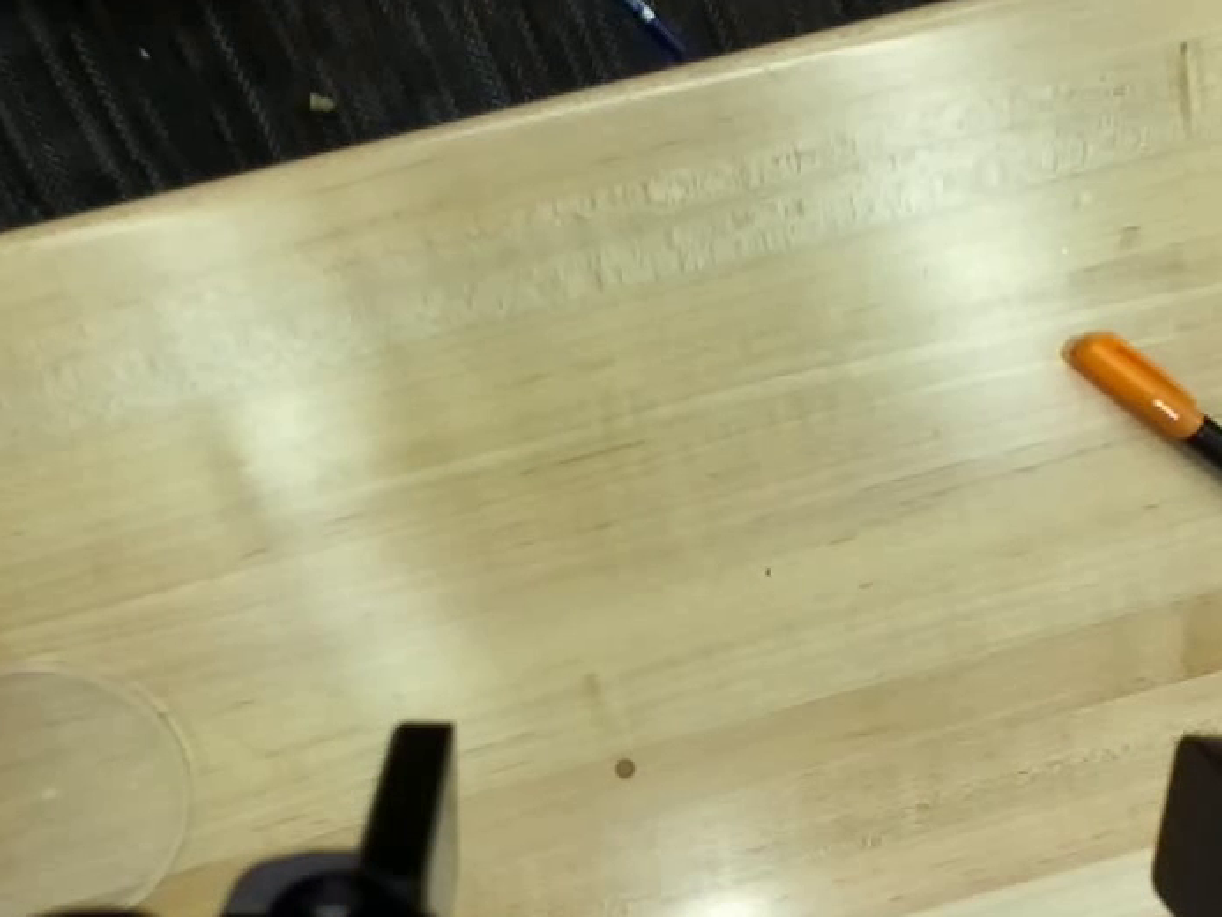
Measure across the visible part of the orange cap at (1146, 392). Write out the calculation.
True span ≈ 4.3 cm
Opposite edges: (1077, 338), (1195, 431)
Span in pixels = √((1195 − 1077)² + (431 − 338)²) = 150 px
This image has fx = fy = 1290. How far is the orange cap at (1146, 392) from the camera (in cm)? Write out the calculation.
Depth = focal length × true span ÷ span in pixels = 1290 × 4.3 ÷ 150 = 37.0 cm
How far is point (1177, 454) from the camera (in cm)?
38.3
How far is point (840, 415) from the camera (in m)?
0.37
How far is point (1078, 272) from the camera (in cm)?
36.7
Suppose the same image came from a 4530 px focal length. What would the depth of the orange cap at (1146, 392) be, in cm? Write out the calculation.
Depth = focal length × true span ÷ span in pixels = 4530 × 4.3 ÷ 150 = 129.9 cm
